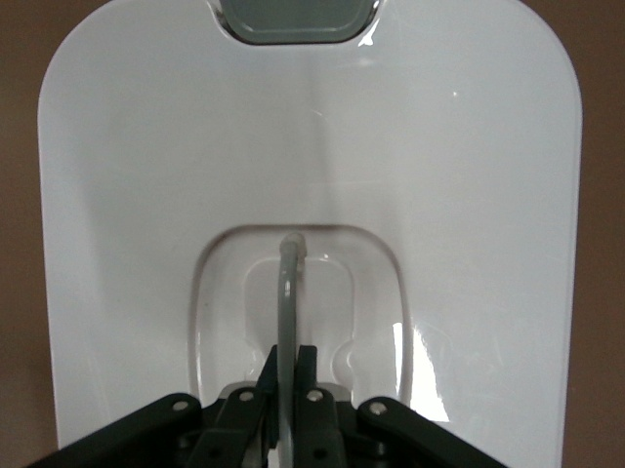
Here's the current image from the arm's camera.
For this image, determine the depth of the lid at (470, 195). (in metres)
0.154
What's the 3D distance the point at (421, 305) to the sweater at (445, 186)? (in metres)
Not in this picture.
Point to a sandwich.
Not in view.
